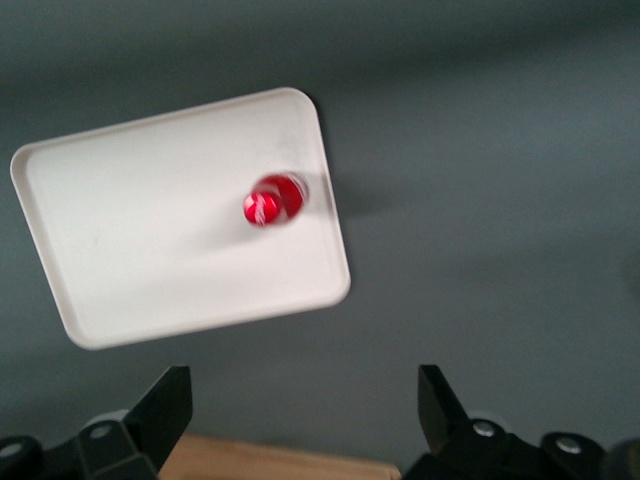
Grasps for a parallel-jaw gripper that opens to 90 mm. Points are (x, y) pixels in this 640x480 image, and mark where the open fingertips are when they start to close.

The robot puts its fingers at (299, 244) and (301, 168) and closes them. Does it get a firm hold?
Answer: No

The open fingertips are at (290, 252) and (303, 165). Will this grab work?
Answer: No

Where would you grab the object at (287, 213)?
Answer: [[271, 159], [281, 250]]

